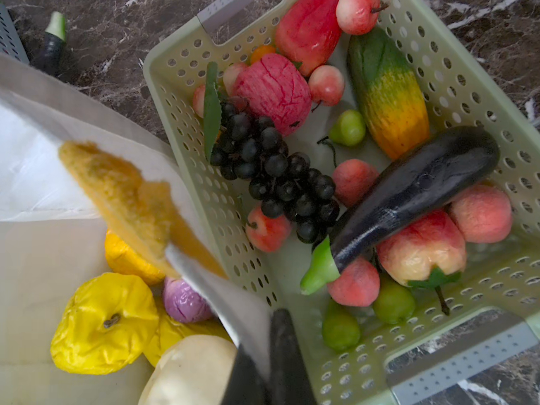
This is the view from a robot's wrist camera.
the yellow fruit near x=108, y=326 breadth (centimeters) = 6.5
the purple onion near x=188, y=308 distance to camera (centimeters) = 22.6
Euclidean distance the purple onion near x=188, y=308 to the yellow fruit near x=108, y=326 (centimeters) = 5.8
